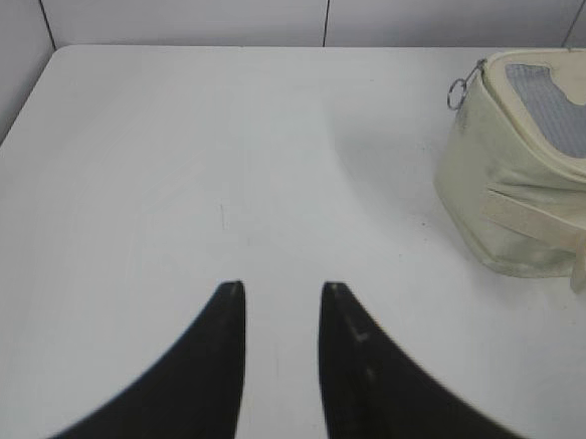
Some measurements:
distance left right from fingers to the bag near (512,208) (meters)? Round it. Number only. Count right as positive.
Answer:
+0.18
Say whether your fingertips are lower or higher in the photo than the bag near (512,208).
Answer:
lower
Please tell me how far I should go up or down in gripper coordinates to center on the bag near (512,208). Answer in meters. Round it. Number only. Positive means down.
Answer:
+0.08
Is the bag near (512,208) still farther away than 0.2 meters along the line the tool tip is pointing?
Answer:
yes
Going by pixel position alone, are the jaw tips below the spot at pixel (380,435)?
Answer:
no
